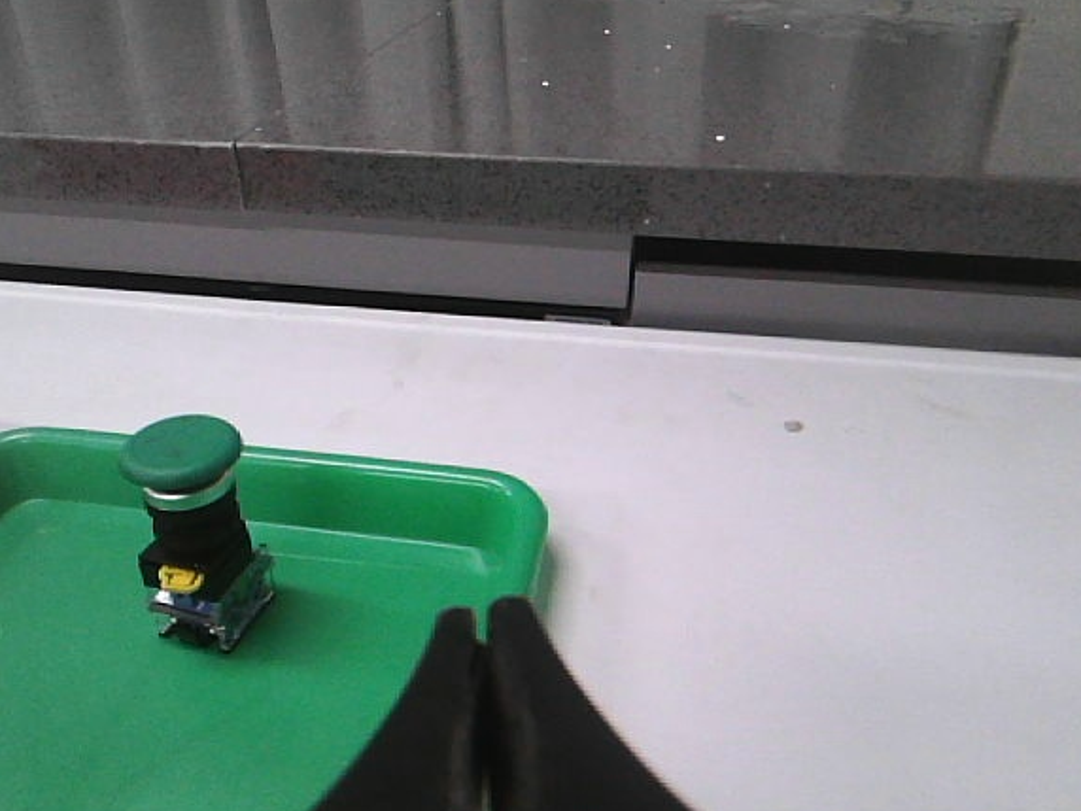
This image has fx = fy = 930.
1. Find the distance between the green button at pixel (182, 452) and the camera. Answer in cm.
30.1 centimetres
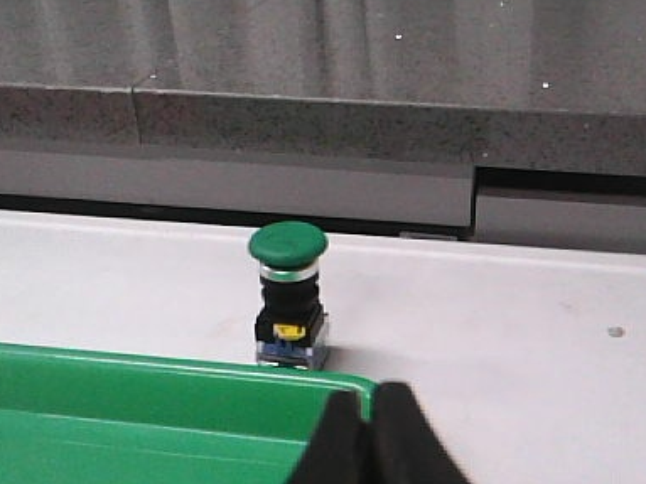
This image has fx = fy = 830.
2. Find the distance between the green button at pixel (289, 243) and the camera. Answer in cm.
39.7 centimetres
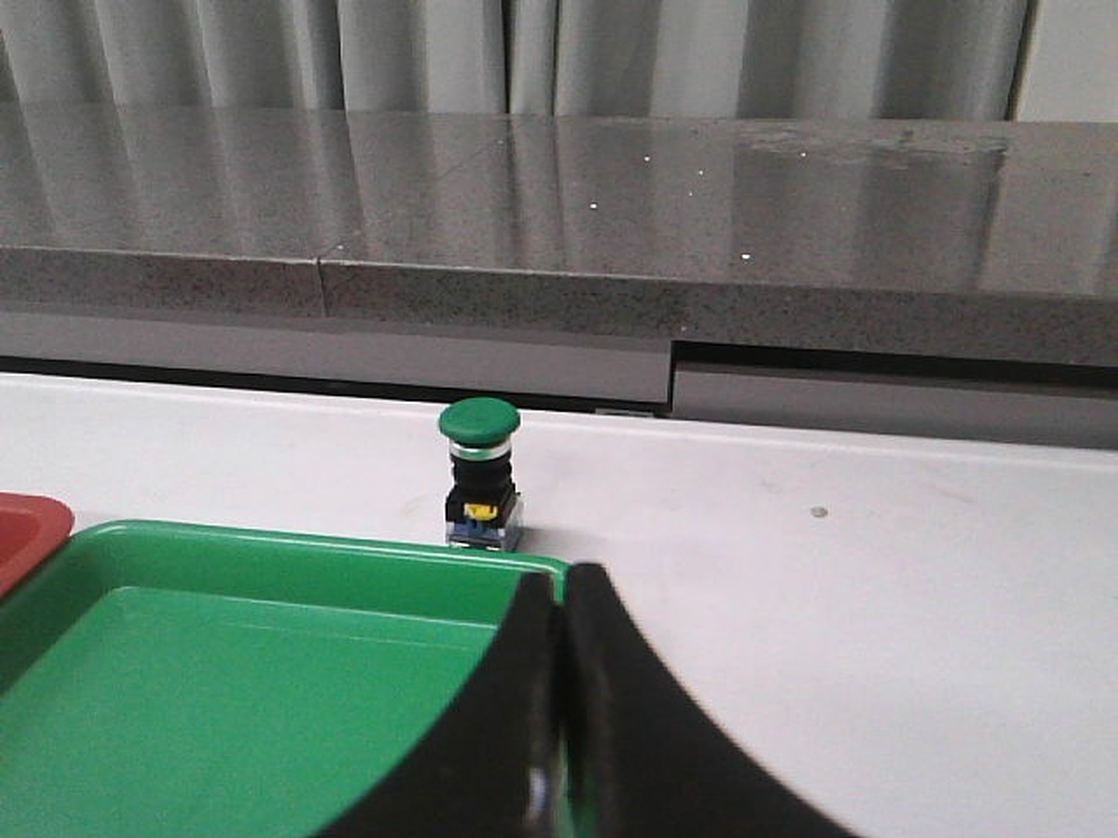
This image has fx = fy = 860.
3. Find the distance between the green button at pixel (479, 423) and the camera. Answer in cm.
39.2 centimetres
